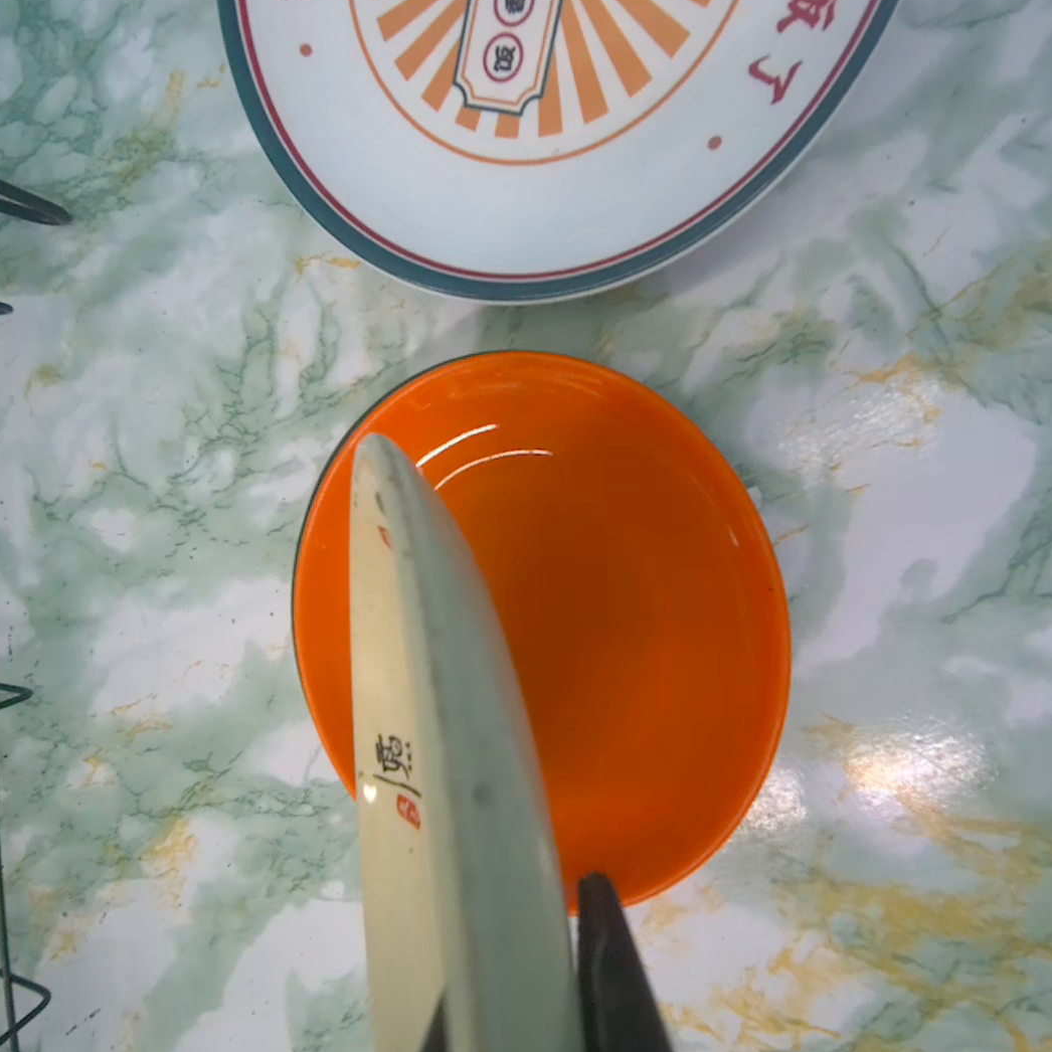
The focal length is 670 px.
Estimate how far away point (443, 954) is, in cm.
6.4
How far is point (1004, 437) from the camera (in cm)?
17.9
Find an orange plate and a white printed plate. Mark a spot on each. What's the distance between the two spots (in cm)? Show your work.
Orange plate: at (609, 520), depth: about 19.2 cm
White printed plate: at (522, 114), depth: about 17.8 cm
Gap in the image plane: about 10.4 cm
Depth gap = 19.2 - 17.8 = 1.4 cm
Distance = sqrt(gap in the image plane^2 + depth gap^2) = sqrt(10.4^2 + 1.4^2) = 10.5 cm
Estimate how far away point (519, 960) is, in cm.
6.6
